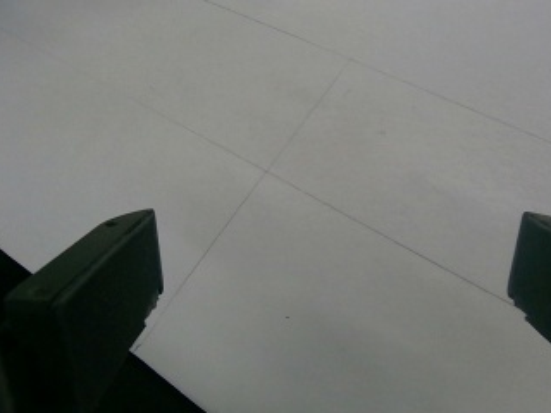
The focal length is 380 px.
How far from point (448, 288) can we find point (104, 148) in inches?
7.92

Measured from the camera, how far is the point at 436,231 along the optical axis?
0.180 metres

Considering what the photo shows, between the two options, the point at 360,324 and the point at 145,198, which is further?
the point at 145,198

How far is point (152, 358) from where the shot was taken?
0.570 feet

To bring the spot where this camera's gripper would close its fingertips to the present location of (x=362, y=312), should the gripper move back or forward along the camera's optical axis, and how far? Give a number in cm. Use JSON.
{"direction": "forward", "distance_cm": 5.8}

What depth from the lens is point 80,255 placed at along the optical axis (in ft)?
0.236

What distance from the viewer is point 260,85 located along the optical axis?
23.0 centimetres

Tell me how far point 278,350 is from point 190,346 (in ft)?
0.133

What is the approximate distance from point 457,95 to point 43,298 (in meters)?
0.221

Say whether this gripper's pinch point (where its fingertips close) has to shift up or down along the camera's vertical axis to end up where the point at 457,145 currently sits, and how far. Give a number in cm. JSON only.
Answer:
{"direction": "up", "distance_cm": 4.0}

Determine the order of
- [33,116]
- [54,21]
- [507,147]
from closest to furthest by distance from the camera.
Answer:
[507,147], [33,116], [54,21]

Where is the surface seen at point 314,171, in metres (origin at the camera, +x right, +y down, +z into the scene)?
(0.021, -0.019, 0.202)

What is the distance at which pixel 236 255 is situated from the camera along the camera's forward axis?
0.188 meters

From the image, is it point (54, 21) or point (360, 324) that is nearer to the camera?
point (360, 324)

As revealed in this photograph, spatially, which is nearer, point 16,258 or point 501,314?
point 501,314

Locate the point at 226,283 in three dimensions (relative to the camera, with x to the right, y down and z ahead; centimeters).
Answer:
(-2.3, 3.7, 18.3)

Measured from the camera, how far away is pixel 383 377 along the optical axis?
6.21 inches

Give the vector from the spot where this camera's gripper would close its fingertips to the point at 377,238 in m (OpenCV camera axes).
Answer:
(0.035, 0.009, 0.071)

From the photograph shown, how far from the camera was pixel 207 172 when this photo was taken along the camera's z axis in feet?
0.687

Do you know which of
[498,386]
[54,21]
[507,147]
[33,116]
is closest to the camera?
[498,386]

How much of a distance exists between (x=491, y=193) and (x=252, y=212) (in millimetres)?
123

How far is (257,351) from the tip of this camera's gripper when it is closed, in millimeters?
86

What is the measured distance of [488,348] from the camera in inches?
6.16

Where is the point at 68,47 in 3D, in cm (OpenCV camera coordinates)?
(-14.0, -10.8, 26.2)

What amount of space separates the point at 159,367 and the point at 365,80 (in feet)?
0.624

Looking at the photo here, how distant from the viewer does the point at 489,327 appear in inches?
6.28

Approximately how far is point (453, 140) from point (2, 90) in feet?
0.924
